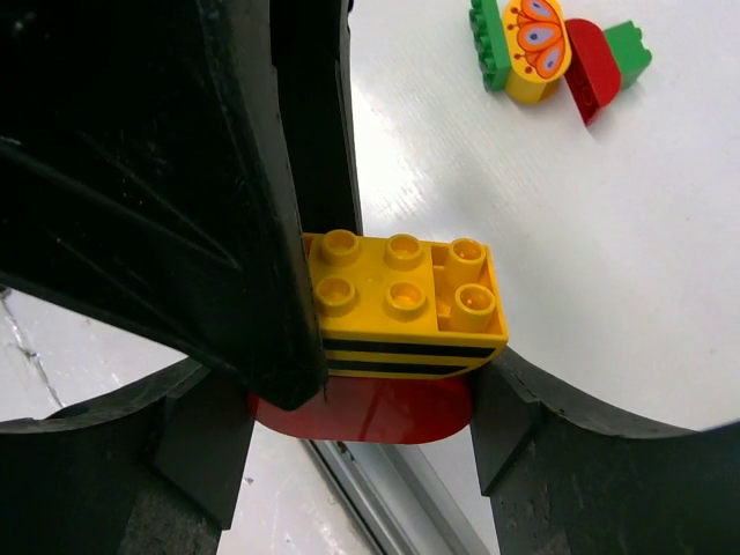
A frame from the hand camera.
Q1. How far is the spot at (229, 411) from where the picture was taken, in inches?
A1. 4.4 inches from the camera.

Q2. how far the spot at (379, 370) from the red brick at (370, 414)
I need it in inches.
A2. Estimated: 0.7 inches.

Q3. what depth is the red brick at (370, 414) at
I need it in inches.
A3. Its depth is about 5.0 inches.

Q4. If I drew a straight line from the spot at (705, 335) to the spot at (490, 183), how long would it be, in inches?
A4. Estimated: 6.8 inches.

